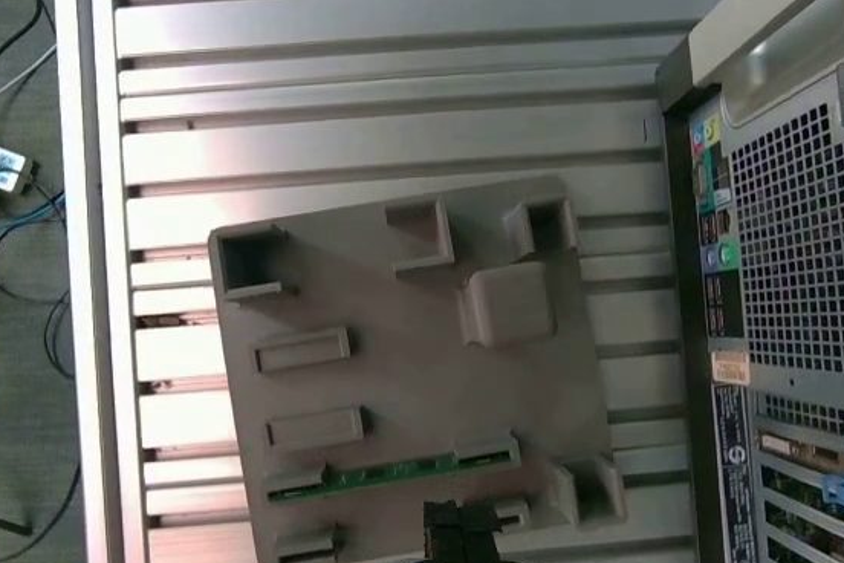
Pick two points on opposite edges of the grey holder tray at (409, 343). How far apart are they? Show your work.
Real size: about 21.5 cm
Edges: (233, 404), (592, 345)
Size in pixels = sqrt((592 - 233)^2 + (404 - 345)^2) = 364 px
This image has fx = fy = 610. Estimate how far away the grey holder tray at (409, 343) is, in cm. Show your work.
Distance from the camera = focal length * real size / size in pixels = 610 * 21.5 / 364 = 36.0 cm
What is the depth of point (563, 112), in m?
0.37
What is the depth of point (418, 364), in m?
0.36
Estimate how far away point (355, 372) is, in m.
0.36
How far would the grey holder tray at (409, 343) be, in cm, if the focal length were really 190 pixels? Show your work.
Distance from the camera = focal length * real size / size in pixels = 190 * 21.5 / 364 = 11.2 cm
